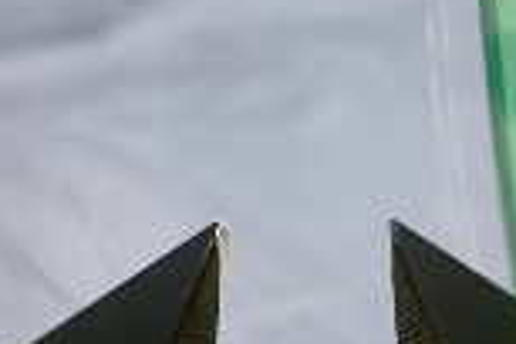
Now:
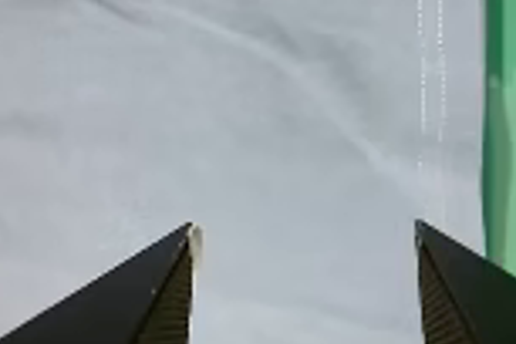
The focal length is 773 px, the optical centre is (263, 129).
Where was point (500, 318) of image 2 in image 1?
on the gripper
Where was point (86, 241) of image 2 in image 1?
hidden
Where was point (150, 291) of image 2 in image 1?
on the gripper
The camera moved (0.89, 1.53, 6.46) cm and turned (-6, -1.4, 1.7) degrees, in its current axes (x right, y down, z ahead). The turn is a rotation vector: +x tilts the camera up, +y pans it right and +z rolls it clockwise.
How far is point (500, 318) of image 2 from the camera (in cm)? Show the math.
Same point in image 1: it moves with the camera, so can't triangulate
Depth by eye: about 12.1 cm
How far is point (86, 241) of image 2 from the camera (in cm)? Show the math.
Same point in image 1: hidden, so can't triangulate
Depth by eye: about 36.5 cm
